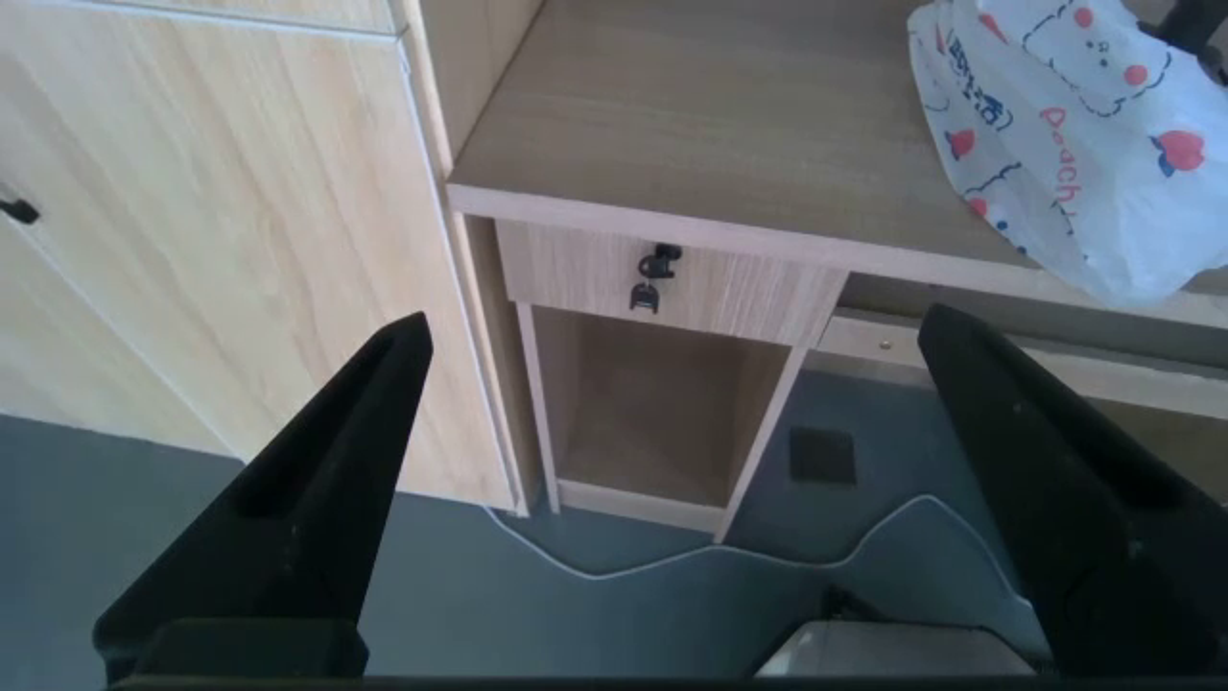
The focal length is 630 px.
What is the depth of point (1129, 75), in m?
0.355
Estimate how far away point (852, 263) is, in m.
0.465
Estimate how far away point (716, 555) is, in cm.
105.8
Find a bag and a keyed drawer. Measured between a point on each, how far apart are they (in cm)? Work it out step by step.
Bag: at (1077, 114), depth: about 38.4 cm
Keyed drawer: at (739, 296), depth: about 53.8 cm
Offset across the image: about 20.5 cm
Depth offset = 53.8 - 38.4 = 15.4 cm
Distance = sqrt(offset across the image^2 + depth offset^2) = sqrt(20.5^2 + 15.4^2) = 25.6 cm
